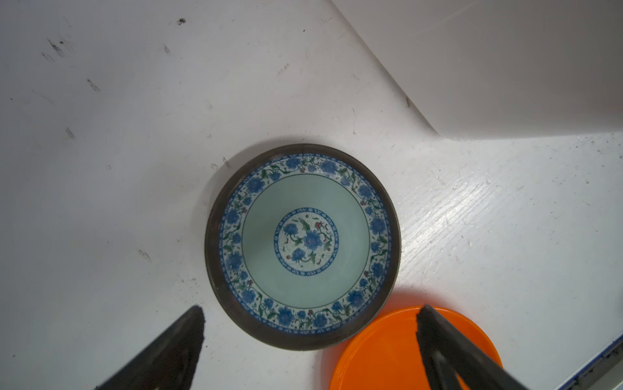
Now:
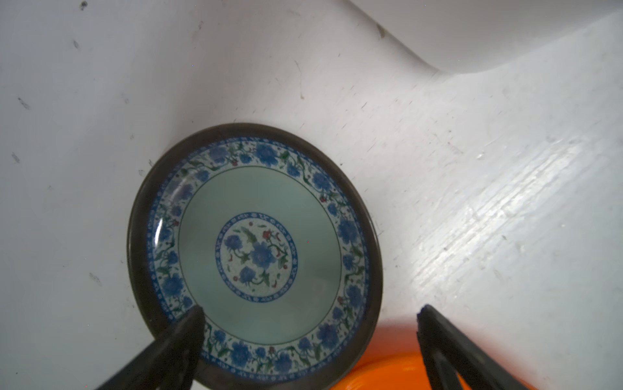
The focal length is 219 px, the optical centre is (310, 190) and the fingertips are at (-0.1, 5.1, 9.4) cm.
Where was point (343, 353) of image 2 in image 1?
[367, 309]
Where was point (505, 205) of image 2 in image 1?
[464, 217]
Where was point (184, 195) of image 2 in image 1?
[257, 189]
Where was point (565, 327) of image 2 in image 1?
[487, 290]
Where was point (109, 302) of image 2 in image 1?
[158, 276]
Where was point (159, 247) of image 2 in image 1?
[228, 229]
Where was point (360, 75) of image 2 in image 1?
[393, 126]
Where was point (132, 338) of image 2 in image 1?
[176, 310]
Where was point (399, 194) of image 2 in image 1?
[408, 205]
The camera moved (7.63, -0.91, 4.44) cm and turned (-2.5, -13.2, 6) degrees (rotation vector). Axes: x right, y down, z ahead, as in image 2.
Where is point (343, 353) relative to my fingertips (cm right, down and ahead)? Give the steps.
In image 1: (367, 309)
Lens distortion: small
With the camera's turn undone = (367, 309) rotated by (2.5, 13.2, -6) degrees = (436, 298)
Shift in x = 436 - 343 = 93 px
Pixels from centre = 436 - 310 = 126 px
Depth = (focal length * move right - pixels from centre * move ahead) / shift = (219 * 7.63 - 126 * 4.44) / 93 = (1670.97 - 559.44) / 93 = 1111.53 / 93 = 12.0 cm
Right of the camera: about 1.8 cm
Down from the camera: about 8.4 cm
From the fingertips = (right, down, depth) - fingertips = (1.8, 8.4, 12.0) - (-0.1, 5.1, 9.4) = (1.9, 3.3, 2.6) cm
Is that point where the fingertips would close? no
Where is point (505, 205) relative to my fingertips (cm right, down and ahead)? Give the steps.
In image 1: (464, 217)
Lens distortion: small
With the camera's turn undone = (464, 217) rotated by (2.5, 13.2, -6) degrees = (557, 189)
Shift in x = 557 - 505 = 52 px
Pixels from centre = 557 - 310 = 247 px
Depth = (focal length * move right - pixels from centre * move ahead) / shift = (219 * 7.63 - 247 * 4.44) / 52 = (1670.97 - 1096.68) / 52 = 574.29 / 52 = 11.0 cm
Right of the camera = (x - centre x) * depth / focal length = (505 - 310) * 11.0 / 219 = 9.8 cm
Down from the camera = (y - centre y) * depth / focal length = (205 - 190) * 11.0 / 219 = 0.8 cm
From the fingertips = (right, down, depth) - fingertips = (9.8, 0.8, 11.0) - (-0.1, 5.1, 9.4) = (9.9, -4.3, 1.6) cm
Is that point where the fingertips would close? no
